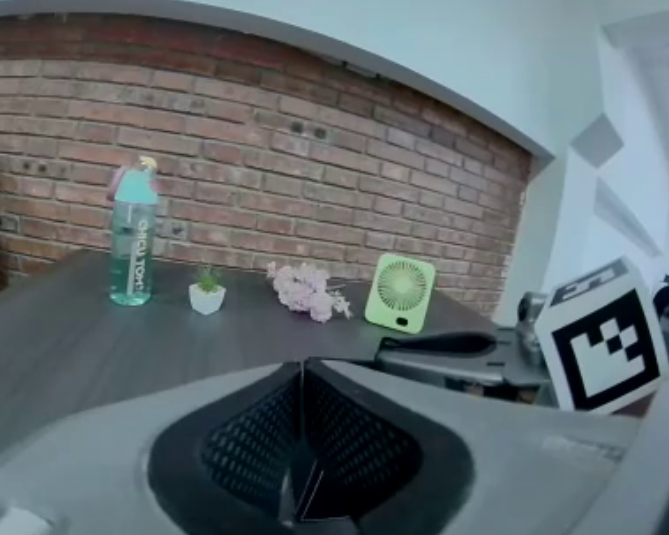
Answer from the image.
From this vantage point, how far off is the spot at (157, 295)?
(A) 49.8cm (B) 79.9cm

(A) 49.8cm

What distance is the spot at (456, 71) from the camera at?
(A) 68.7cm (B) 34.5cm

(A) 68.7cm

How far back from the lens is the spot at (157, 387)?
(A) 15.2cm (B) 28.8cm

(B) 28.8cm

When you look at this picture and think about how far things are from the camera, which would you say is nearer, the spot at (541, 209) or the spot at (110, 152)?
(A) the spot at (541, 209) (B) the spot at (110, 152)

(B) the spot at (110, 152)

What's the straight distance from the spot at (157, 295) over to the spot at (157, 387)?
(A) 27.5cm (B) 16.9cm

(A) 27.5cm

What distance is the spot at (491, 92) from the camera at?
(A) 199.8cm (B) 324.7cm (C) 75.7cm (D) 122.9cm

(C) 75.7cm

